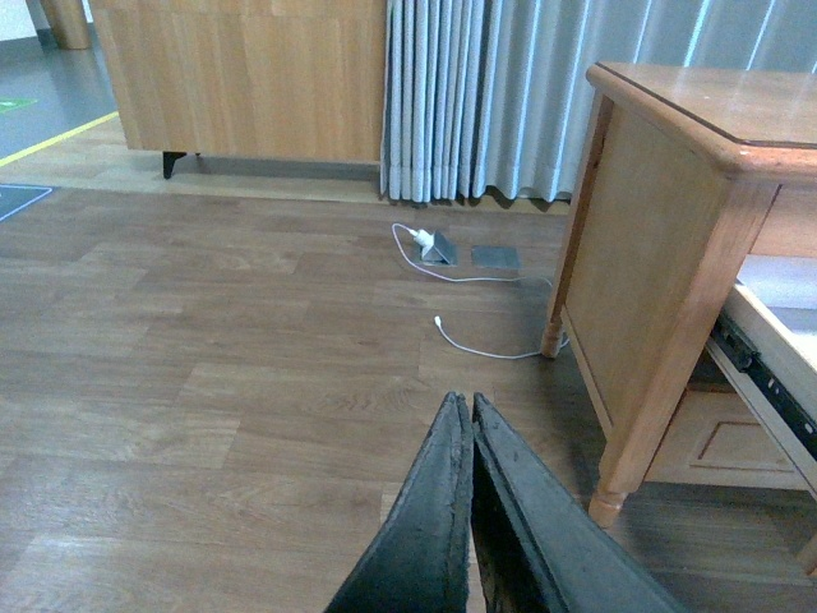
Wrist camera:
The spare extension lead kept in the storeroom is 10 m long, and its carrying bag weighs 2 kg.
> what's the forward distance to the drawer at (781,344) from the fingertips along the tool axis
In centimetres, please. Number only.
25.1
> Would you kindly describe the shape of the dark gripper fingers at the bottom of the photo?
They are long and taper to narrow tips.
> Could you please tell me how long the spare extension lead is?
10 m
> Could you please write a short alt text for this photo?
A robot gripper points across a wood-look floor towards a white cable, with wooden furniture nearby.
> left or right for the drawer at (781,344)
right
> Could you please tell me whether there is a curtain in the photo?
Yes, there is a curtain in the background.
